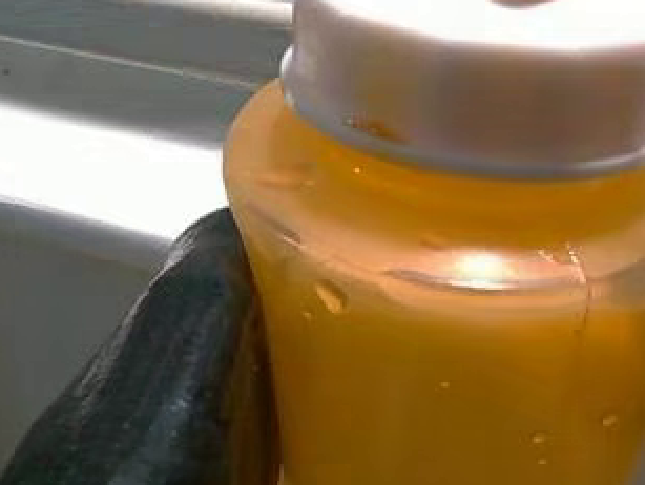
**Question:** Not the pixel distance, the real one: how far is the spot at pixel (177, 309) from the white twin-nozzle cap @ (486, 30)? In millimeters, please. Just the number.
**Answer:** 32

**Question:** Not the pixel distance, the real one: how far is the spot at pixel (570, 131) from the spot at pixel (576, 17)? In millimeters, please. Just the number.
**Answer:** 8

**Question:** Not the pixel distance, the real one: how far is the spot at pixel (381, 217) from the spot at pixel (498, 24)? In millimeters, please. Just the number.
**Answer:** 17

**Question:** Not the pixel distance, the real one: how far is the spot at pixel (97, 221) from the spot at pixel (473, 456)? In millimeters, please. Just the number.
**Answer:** 114

